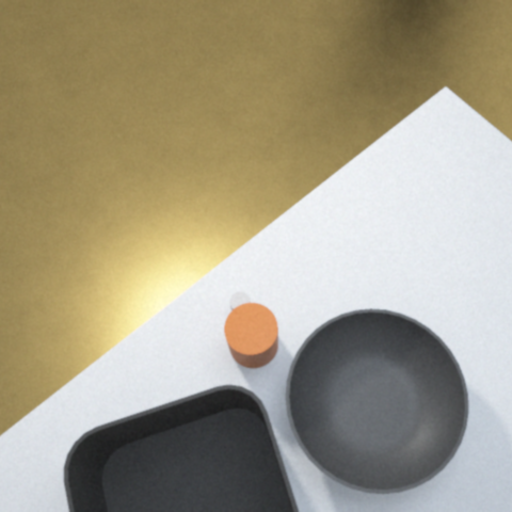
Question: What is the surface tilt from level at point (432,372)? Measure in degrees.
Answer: approx. 43 deg

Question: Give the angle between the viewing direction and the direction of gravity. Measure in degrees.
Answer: approx. 23 deg

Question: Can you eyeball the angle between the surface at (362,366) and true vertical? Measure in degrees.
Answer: approx. 90 deg

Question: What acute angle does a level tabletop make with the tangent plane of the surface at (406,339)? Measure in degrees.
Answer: approx. 48 deg

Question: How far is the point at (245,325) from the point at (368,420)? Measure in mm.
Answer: approx. 128 mm

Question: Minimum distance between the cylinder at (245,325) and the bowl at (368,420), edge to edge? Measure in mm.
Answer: approx. 18 mm

